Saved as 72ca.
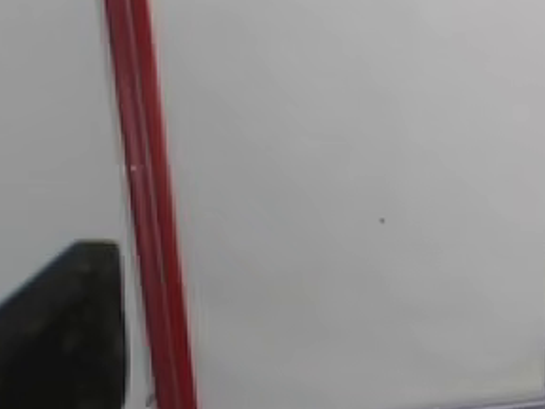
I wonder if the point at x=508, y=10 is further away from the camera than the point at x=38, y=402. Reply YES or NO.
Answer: YES
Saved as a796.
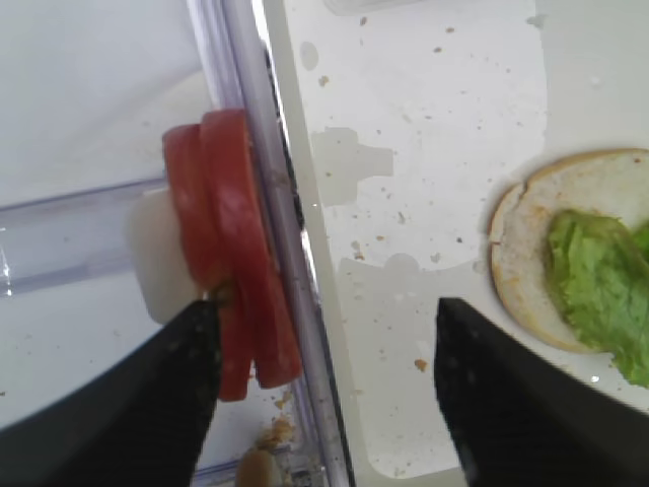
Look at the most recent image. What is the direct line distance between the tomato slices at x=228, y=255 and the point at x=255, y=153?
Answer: roughly 62 mm
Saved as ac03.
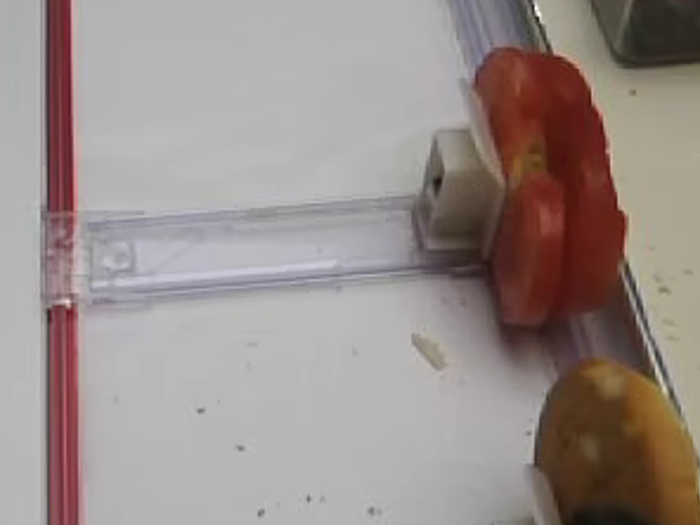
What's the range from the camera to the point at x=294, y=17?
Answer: roughly 484 mm
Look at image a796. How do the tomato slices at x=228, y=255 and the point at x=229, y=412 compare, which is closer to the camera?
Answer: the tomato slices at x=228, y=255
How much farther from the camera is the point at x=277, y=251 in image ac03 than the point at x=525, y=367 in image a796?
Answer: 327 mm
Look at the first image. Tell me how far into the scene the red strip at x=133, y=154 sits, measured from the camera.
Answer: roughly 238 mm
